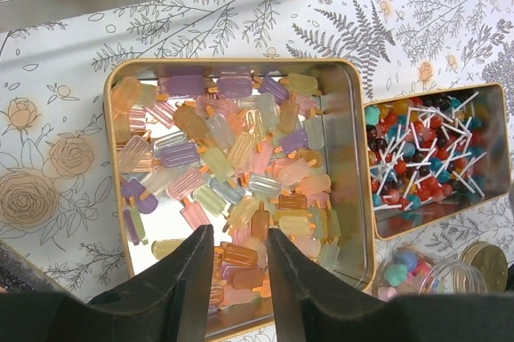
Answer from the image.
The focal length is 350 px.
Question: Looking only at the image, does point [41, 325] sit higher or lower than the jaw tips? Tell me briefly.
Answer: In the image, point [41, 325] appears lower than the jaw tips.

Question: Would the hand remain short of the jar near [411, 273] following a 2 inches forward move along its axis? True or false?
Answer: true

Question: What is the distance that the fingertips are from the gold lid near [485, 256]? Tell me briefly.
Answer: Looks like 15.4 inches.

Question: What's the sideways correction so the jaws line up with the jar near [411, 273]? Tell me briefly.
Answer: Looks like 6.6 inches to the right.

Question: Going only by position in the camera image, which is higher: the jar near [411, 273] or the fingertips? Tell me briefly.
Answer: In the camera image, the fingertips appear higher than the jar near [411, 273].

